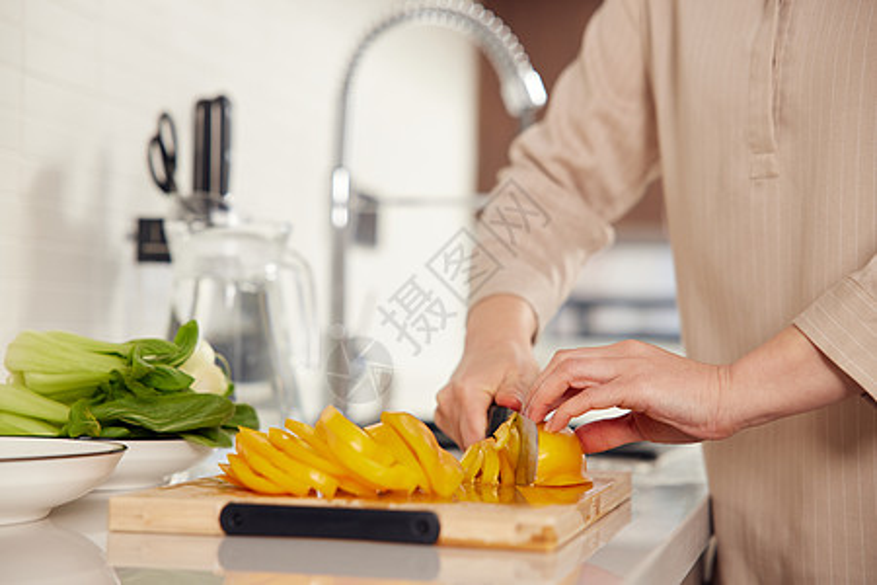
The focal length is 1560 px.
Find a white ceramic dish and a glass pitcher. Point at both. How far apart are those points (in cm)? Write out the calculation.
White ceramic dish: pixel (152, 463), depth ~ 121.2 cm
Glass pitcher: pixel (248, 309), depth ~ 160.0 cm
Offset across the image ~ 11.9 cm
Depth offset = 160.0 - 121.2 = 38.8 cm
Total distance = sqrt(offset across the image**2 + depth offset**2) = sqrt(11.9**2 + 38.8**2) = 40.6 cm
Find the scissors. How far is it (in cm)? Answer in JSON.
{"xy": [164, 155], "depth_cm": 163.6}
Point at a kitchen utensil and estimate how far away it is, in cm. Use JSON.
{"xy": [453, 515], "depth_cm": 100.3}
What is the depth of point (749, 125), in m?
1.345
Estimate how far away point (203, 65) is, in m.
1.922
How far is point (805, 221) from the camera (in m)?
1.304
